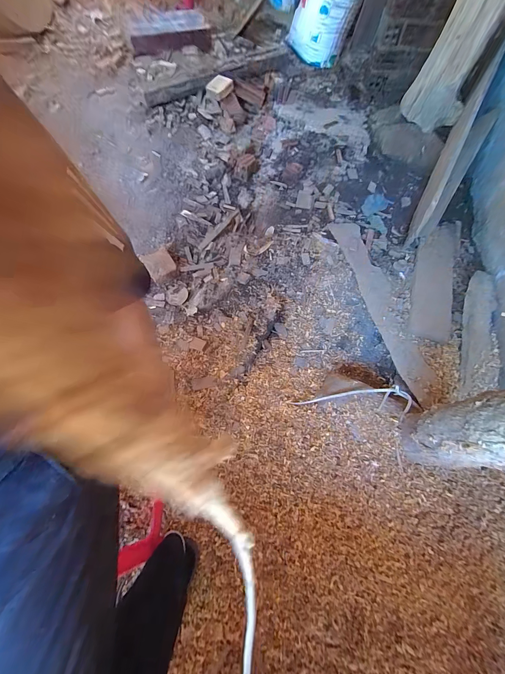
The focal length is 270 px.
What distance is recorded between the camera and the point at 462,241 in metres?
1.17

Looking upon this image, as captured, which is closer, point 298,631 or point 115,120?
point 298,631

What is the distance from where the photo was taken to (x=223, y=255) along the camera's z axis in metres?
1.12

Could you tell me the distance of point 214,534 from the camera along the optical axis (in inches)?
29.09

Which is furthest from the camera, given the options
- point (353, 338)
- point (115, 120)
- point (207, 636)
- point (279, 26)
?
point (279, 26)

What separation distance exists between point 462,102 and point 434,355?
114.6 cm

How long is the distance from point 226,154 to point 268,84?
643mm

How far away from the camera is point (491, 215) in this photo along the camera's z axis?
3.557ft

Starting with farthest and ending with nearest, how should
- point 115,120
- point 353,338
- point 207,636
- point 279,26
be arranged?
1. point 279,26
2. point 115,120
3. point 353,338
4. point 207,636

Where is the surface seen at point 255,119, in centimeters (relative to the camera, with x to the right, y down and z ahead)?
(1.8, -121.3, 152.5)

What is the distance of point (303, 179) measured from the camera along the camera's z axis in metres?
1.26

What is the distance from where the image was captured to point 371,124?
1.37 m

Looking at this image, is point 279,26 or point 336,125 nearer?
point 336,125

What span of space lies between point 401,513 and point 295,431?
1.083ft

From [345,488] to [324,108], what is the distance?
72.62 inches

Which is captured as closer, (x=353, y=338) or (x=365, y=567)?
(x=365, y=567)

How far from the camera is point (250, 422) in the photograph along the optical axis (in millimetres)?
824

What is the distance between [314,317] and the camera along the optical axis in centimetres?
99.3

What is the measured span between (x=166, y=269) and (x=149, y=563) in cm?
89.4

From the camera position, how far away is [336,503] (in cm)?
74.2

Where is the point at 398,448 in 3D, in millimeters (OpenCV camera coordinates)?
(402, 307, 752)

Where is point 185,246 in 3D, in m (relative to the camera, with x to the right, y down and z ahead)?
(-0.279, -0.378, 1.137)

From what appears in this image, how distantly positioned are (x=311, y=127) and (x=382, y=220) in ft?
2.22
